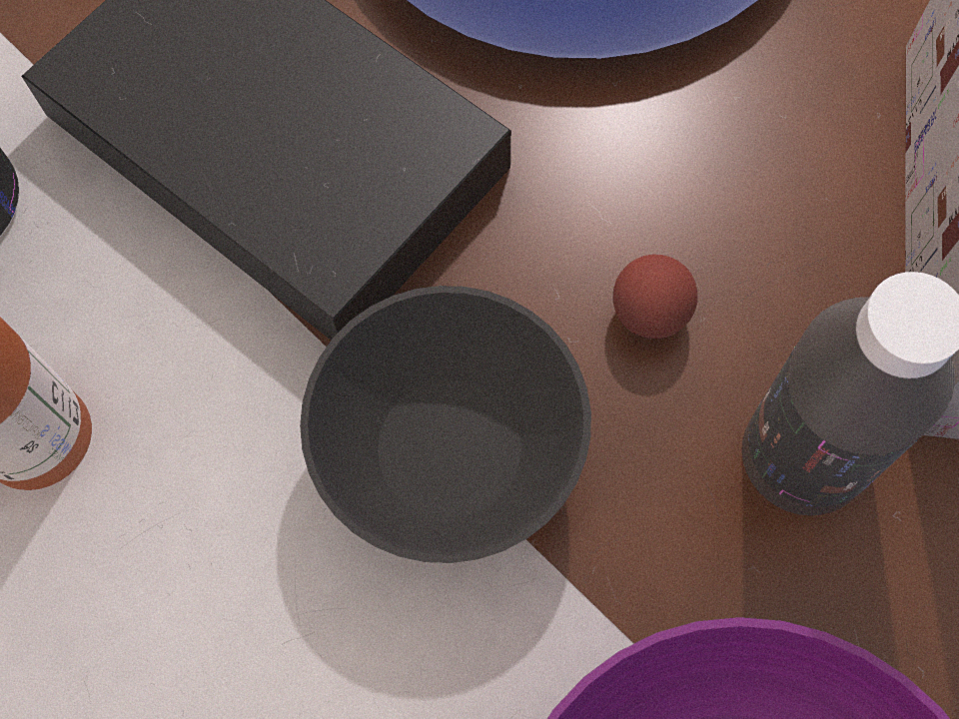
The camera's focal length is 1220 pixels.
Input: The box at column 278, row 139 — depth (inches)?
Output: I'd estimate 21 inches.
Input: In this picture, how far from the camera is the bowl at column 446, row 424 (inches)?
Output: Roughly 20 inches.
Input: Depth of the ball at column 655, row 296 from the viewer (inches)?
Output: Its depth is about 19 inches.
